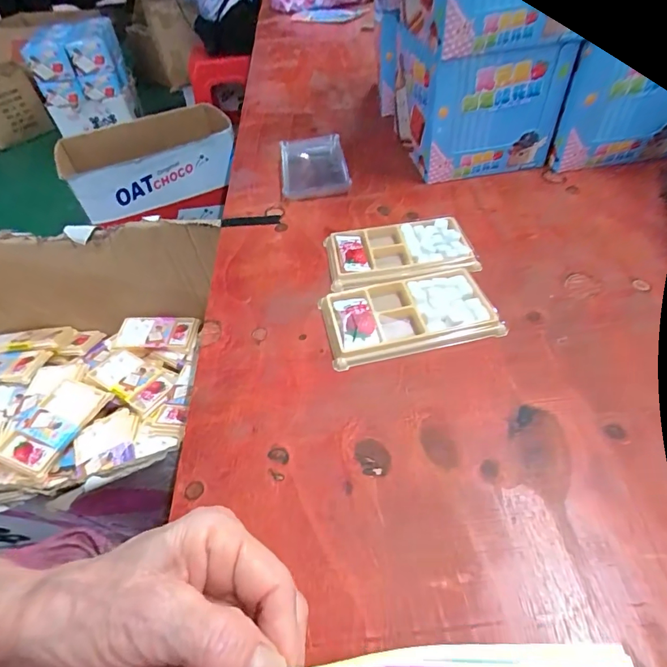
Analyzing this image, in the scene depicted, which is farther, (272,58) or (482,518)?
(272,58)

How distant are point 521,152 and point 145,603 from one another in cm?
53.5

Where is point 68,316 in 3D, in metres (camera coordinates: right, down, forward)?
(-0.496, -0.032, 0.761)

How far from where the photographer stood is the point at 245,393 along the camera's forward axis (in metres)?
0.313

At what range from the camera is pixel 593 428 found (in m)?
0.265

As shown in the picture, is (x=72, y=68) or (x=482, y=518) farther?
(x=72, y=68)

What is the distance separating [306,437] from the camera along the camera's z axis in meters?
0.281

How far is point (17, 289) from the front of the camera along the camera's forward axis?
72.4cm

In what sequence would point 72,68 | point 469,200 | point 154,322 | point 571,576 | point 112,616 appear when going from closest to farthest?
point 112,616 → point 571,576 → point 469,200 → point 154,322 → point 72,68

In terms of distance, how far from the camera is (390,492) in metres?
0.248

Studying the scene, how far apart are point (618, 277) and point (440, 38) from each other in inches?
10.75

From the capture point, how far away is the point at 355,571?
0.221m

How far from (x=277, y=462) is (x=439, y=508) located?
105 millimetres

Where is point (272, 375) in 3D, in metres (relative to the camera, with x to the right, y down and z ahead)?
(-0.048, 0.033, 0.322)

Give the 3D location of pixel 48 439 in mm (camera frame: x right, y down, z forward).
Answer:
(-382, 141, 545)

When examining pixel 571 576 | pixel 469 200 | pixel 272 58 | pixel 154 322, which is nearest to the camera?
pixel 571 576

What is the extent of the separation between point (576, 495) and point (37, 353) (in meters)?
0.783

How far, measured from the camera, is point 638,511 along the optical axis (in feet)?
0.745

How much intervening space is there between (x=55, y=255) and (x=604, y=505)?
84.1 cm

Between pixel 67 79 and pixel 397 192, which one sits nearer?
pixel 397 192

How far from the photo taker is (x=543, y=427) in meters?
0.267

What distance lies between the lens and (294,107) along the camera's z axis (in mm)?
807

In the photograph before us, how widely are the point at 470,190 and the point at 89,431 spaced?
591 millimetres
